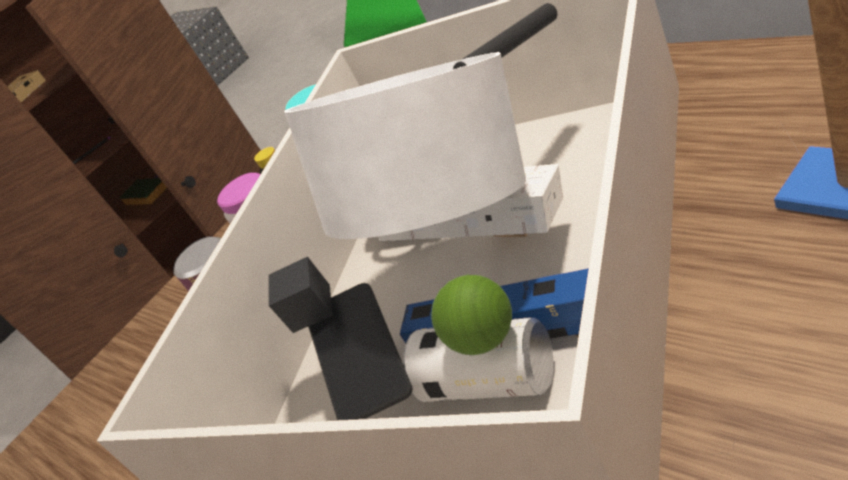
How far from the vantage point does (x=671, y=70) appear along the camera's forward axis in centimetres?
93.3

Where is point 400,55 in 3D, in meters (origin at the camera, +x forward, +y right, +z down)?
(1.026, -0.030, -0.236)

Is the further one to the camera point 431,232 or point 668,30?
point 668,30

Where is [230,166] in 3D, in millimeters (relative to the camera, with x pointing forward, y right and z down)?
(1959, -472, -179)

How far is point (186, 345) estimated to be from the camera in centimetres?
73.1

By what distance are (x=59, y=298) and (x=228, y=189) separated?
3.230 ft

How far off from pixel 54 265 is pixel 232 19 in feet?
9.624

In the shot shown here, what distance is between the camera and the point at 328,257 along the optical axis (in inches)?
37.48

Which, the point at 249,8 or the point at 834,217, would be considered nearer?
the point at 834,217

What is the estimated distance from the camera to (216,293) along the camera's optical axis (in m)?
0.776

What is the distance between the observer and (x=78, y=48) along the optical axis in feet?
5.200

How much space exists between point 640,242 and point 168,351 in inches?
16.50

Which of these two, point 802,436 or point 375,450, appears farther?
point 802,436

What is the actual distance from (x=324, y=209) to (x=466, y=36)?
0.386 metres

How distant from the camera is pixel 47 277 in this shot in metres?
1.696

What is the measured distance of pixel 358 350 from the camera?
736 millimetres

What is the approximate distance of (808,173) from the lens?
746mm
